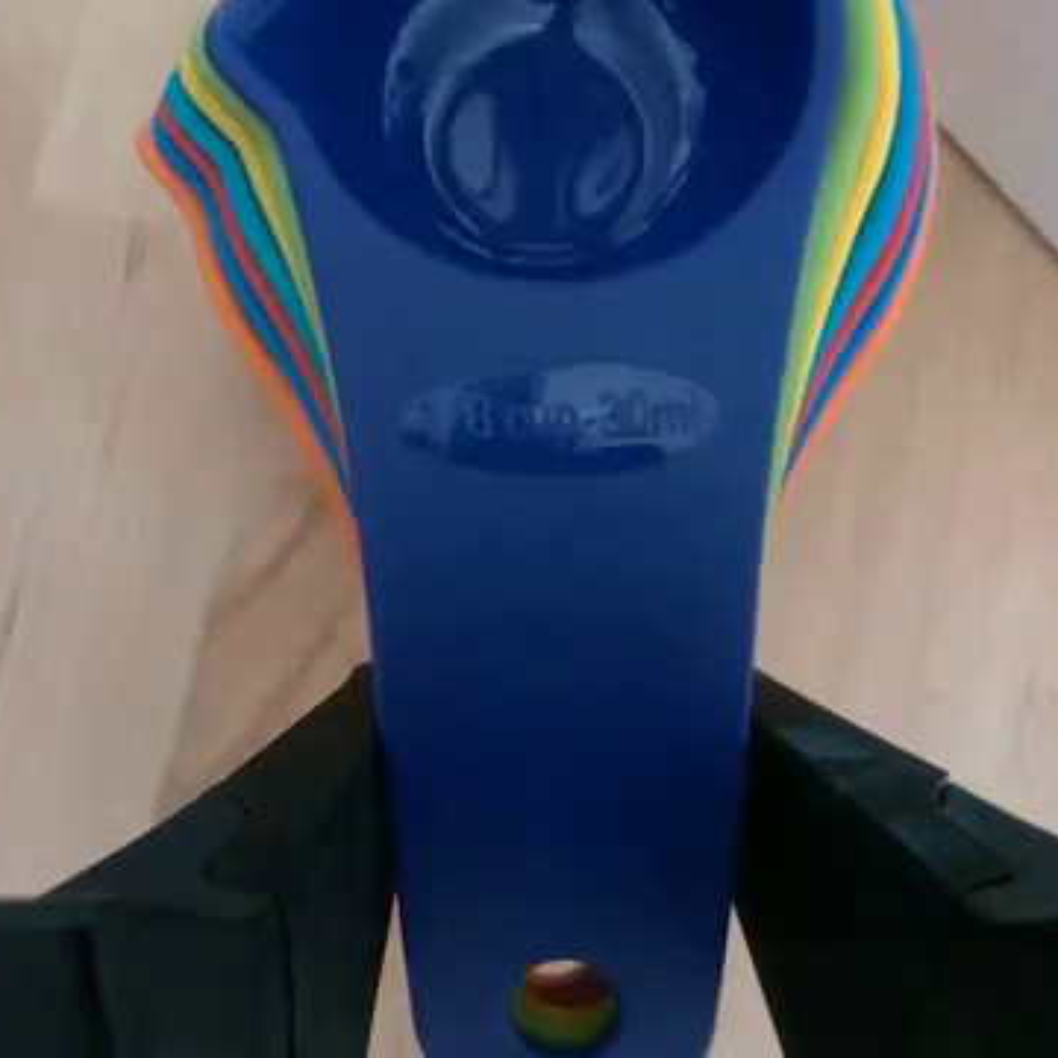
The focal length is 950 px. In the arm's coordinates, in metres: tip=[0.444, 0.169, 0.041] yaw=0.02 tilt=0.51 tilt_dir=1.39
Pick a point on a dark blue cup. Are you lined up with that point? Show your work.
Dark blue cup: at (551, 177)
Where the gripper would land: (567, 696)
Error right in the picture: about -0.010 m
Error up in the picture: about 0.041 m
Picture right, in the arm's axes = (cos(yaw), sin(yaw)) = (cos(0.02), sin(0.02)) = (1.000, 0.020)
Picture up, in the arm's axes = (-sin(yaw), cos(yaw)) = (-0.020, 1.000)
Move = error right * picture right + error up * picture up = -0.010 * (1.000, 0.020) + 0.041 * (-0.020, 1.000) = (-0.011, 0.041) m
New position = tip + move = (0.444, 0.169) + (-0.011, 0.041) = (0.433, 0.210) m
Distance to move = sqrt((-0.011)^2 + 0.041^2) = 0.042 m
Lined up (within 0.02 m)? 0.042 >= 0.02, so no
